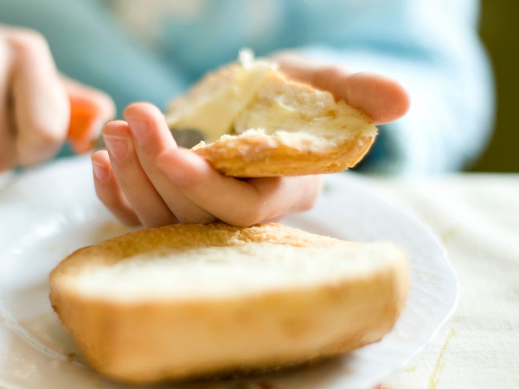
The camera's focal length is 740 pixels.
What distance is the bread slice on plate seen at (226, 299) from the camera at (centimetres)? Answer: 25.1 cm
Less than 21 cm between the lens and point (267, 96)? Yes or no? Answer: no
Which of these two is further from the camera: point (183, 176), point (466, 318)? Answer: point (466, 318)
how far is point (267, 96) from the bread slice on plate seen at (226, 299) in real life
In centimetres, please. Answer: 14.6 cm
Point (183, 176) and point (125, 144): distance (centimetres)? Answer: 3.1 cm
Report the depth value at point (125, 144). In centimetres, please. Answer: 30.5 cm
